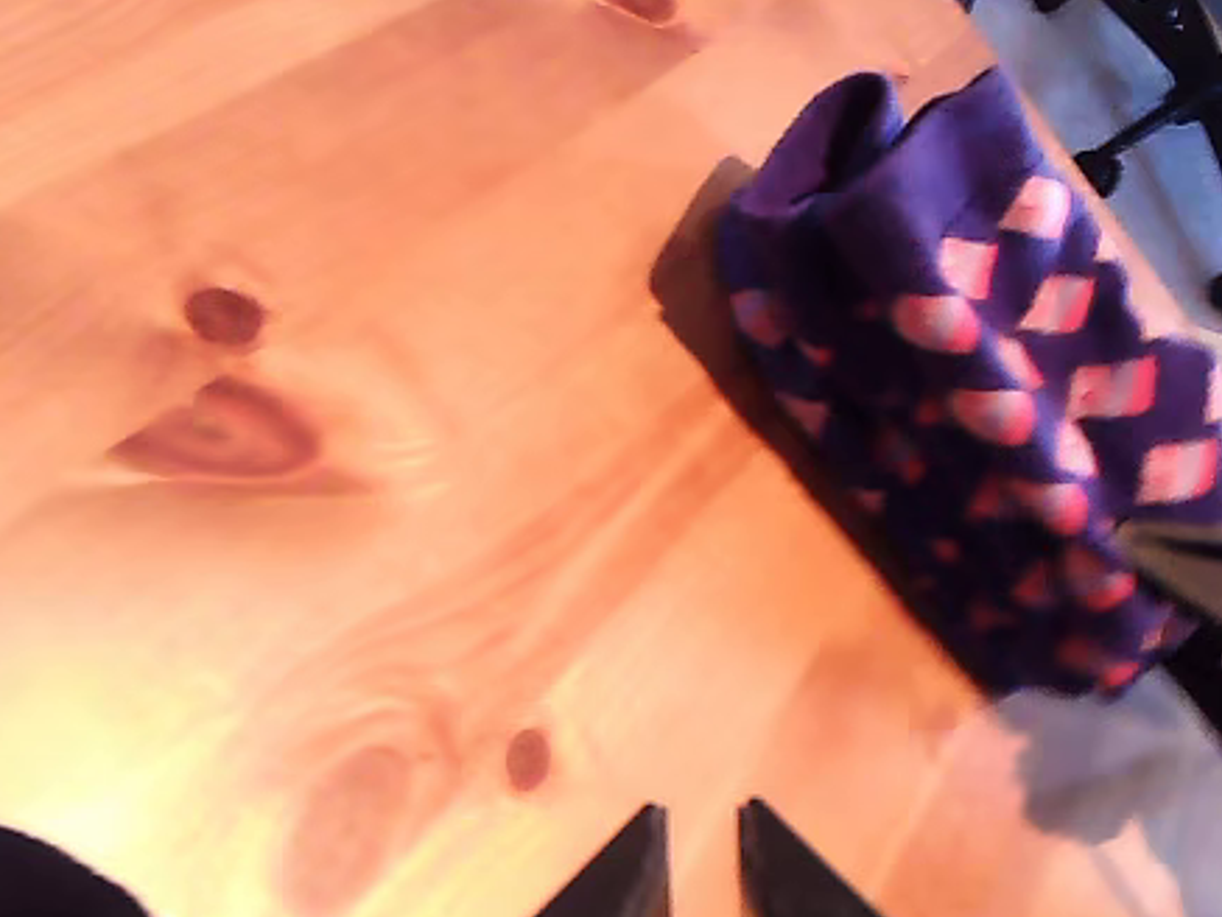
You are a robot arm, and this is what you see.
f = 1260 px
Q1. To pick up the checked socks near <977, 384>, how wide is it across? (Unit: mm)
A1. In reality, the checked socks near <977, 384> is 90 millimeters wide.

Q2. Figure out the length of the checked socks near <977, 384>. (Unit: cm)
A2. The physical length of the checked socks near <977, 384> comes to roughly 17.3 centimeters.

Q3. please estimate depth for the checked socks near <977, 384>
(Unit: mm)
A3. In camera coordinates, the checked socks near <977, 384> has a depth of 298 millimeters.

